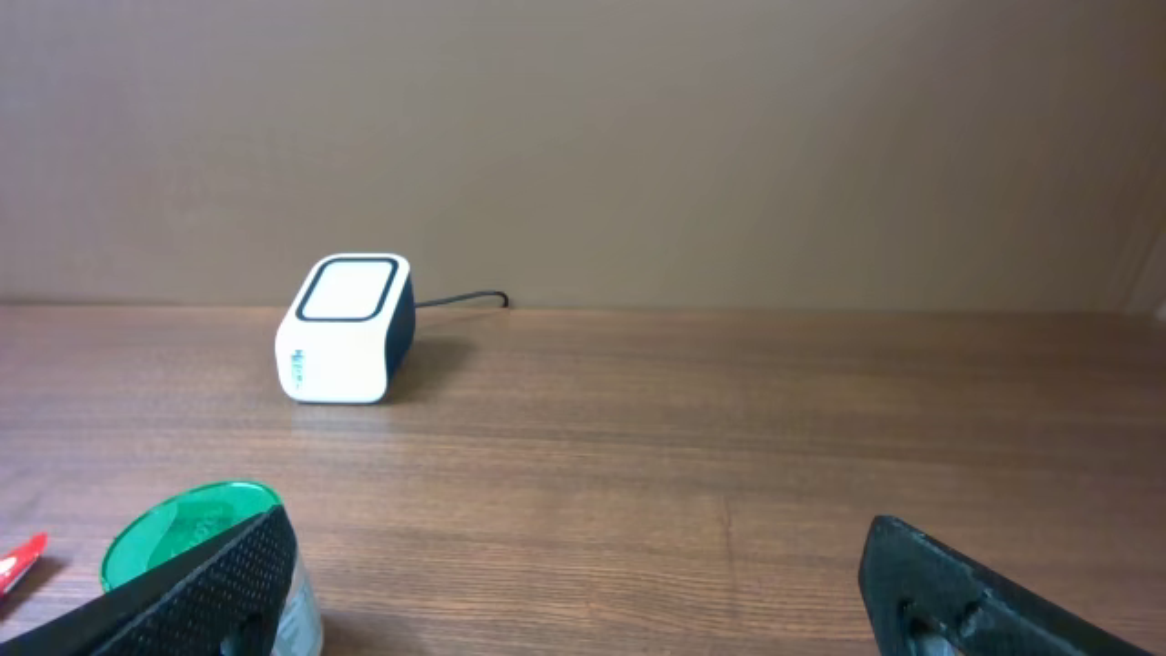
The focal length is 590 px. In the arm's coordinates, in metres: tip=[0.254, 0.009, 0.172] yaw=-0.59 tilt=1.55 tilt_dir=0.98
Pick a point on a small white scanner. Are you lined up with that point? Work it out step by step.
Small white scanner: pixel (343, 328)
Going straight down, the gripper lands: below the picture
Offset right in the picture ≈ -0.190 m
Offset up in the picture ≈ 0.346 m
Picture right, in the arm's axes = (cos(yaw), sin(yaw)) = (cos(-0.59), sin(-0.59)) = (0.831, -0.556)
Picture up, in the arm's axes = (-sin(yaw), cos(yaw)) = (0.556, 0.831)
Move = offset right × picture right + offset up × picture up = -0.190 × (0.831, -0.556) + 0.346 × (0.556, 0.831) = (0.034, 0.393) m
Target = tip + move = (0.254, 0.009) + (0.034, 0.393) = (0.288, 0.402) m
Distance to move = √(0.034² + 0.393²) = 0.394 m
Lined up (within 0.02 m)? 0.394 ≥ 0.02, so no
